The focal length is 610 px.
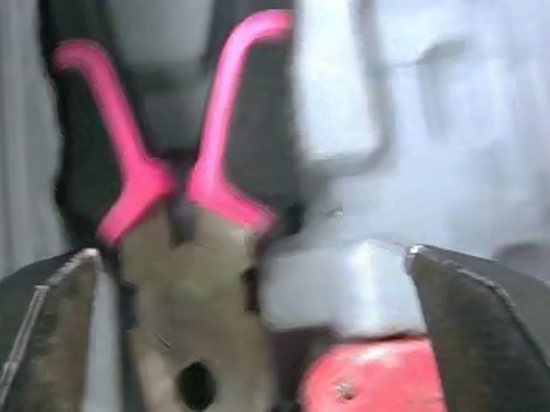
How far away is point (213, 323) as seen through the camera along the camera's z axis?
116 mm

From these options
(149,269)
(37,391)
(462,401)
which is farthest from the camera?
(149,269)

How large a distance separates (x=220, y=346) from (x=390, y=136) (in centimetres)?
6.0

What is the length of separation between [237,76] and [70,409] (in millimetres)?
76

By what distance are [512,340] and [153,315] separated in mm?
67

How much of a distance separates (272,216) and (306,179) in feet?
0.038

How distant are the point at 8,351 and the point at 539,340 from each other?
5.8 cm

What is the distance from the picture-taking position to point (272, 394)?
0.120 metres

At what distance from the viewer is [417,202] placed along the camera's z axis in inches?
5.35

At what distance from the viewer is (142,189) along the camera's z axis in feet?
0.386

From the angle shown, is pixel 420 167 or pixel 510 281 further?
pixel 420 167

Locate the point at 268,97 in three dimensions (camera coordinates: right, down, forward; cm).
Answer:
(-0.2, -2.2, 12.7)

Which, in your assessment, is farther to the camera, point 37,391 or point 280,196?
point 280,196

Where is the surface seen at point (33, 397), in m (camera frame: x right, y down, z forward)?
(-0.026, 0.021, 0.063)

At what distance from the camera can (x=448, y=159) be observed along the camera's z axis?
0.139 metres

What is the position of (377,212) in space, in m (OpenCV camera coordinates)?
(0.022, 0.001, 0.134)

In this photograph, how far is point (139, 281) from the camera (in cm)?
11.6

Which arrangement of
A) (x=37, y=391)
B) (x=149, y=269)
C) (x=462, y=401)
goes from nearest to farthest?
(x=37, y=391), (x=462, y=401), (x=149, y=269)

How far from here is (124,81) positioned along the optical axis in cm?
12.7

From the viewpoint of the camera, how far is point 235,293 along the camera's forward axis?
0.386 ft

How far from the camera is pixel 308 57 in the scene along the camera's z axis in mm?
133
